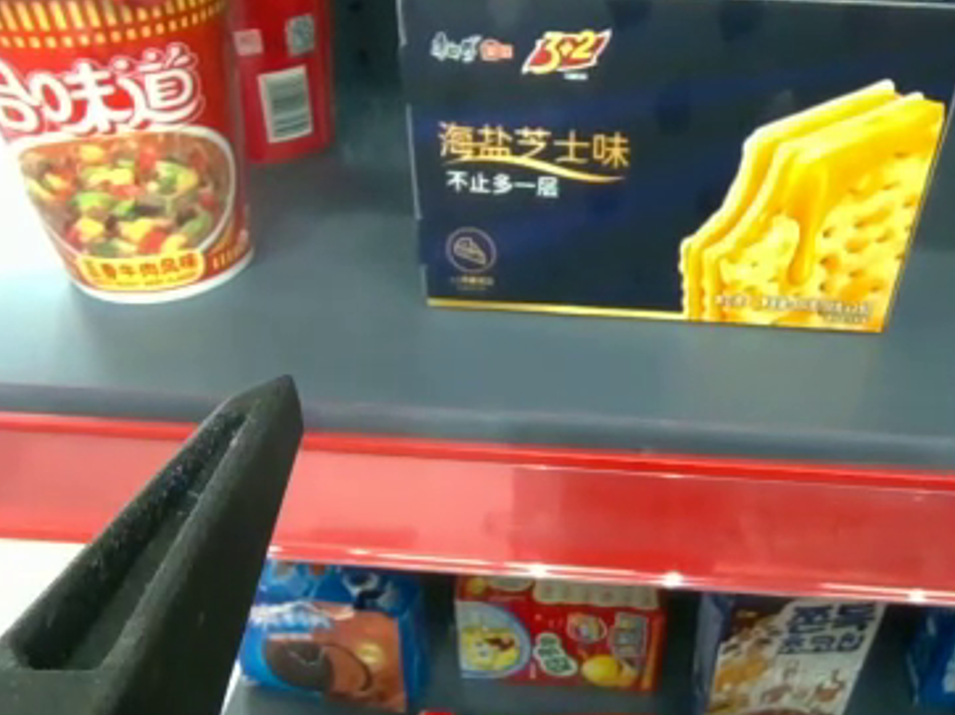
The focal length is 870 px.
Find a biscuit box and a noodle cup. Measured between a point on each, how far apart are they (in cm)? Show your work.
Biscuit box: at (679, 146), depth ≈ 24.6 cm
Noodle cup: at (106, 133), depth ≈ 25.1 cm
Difference in the image plane ≈ 16.7 cm
Depth difference = 25.1 - 24.6 = 0.5 cm
Distance = √(difference in the image plane² + depth difference²) = √(16.7² + 0.5²) = 16.7 cm
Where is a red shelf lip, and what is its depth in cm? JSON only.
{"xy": [621, 513], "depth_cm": 24.0}
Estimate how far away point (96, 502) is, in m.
0.26
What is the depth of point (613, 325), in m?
0.28
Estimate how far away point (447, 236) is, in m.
0.27
